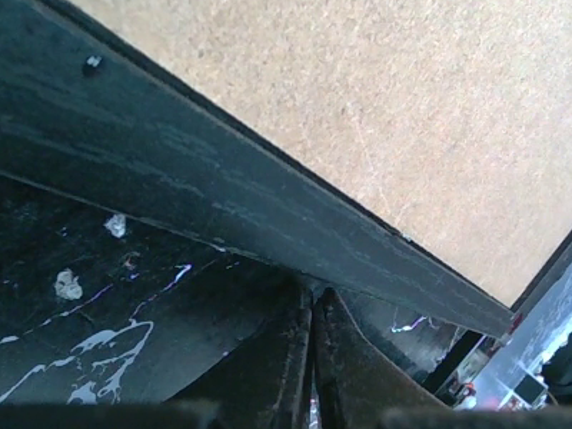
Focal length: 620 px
Input: distance pixel x=478, y=351 and pixel x=322, y=76
I need it in mm. Leave out the unit.
Output: 317
Input: How far is pixel x=311, y=49 from pixel x=29, y=248? I need it in mm. Leave out the unit.
Output: 47
Input: dist pixel x=109, y=358 to pixel x=253, y=415? I need it in mm. Leave out the unit.
Output: 49
